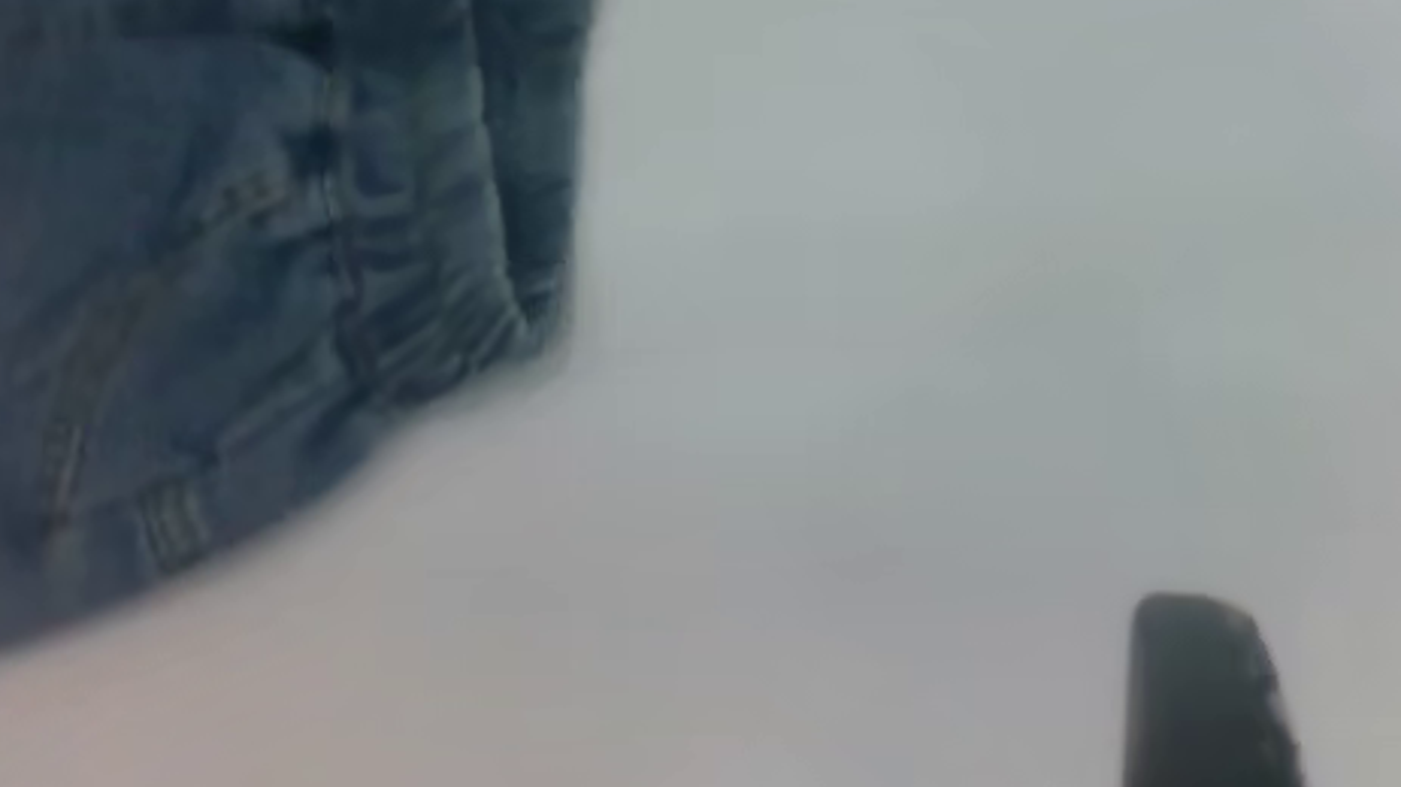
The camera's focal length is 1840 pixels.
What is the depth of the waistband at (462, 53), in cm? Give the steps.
Physical size ≈ 6.9 cm
Opposite edges: (329, 37), (582, 68)
Apparent size = √((582 - 329)² + (68 - 37)²) = 255 px
Distance from the camera = focal length · physical size / apparent size = 1840 · 6.9 / 255 = 49.8 cm
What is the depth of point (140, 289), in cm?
46.6
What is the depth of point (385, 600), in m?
0.426
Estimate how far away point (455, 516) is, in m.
0.436
